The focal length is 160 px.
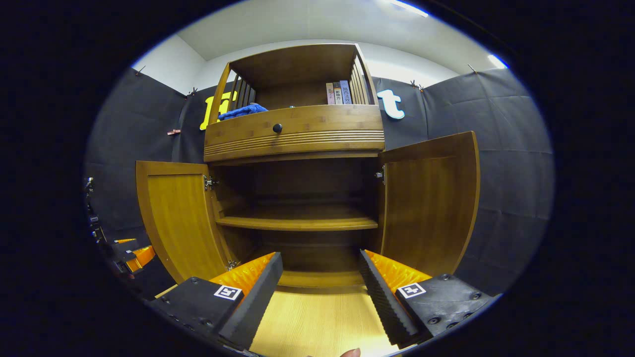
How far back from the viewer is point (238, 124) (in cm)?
41.3

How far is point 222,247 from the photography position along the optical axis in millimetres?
479

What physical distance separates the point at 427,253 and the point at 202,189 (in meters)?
0.613

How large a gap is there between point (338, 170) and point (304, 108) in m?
0.470

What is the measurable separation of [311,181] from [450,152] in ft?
2.312

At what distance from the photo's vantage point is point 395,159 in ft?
1.065

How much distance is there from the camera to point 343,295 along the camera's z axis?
484 mm

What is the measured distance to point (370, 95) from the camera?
418 mm

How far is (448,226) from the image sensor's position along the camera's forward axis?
0.535 ft

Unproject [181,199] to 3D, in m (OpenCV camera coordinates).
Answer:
(-0.376, 0.054, 0.316)

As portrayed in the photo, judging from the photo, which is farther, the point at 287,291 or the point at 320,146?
the point at 287,291

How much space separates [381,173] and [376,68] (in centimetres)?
119.5

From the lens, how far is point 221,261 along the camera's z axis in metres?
0.438

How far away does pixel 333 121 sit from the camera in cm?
39.6

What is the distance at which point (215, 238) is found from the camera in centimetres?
44.3

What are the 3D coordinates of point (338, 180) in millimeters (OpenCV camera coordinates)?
(103, -10, 821)

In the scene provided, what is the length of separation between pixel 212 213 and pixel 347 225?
1.491 feet

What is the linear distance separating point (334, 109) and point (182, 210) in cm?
53.1

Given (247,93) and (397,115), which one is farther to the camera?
(397,115)

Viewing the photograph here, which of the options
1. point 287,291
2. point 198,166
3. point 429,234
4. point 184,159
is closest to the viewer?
point 429,234

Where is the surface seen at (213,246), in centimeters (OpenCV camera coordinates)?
(-36.5, 25.3, 42.1)

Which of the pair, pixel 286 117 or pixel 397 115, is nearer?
pixel 286 117

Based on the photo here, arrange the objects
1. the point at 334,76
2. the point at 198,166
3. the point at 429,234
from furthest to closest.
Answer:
the point at 334,76 → the point at 198,166 → the point at 429,234
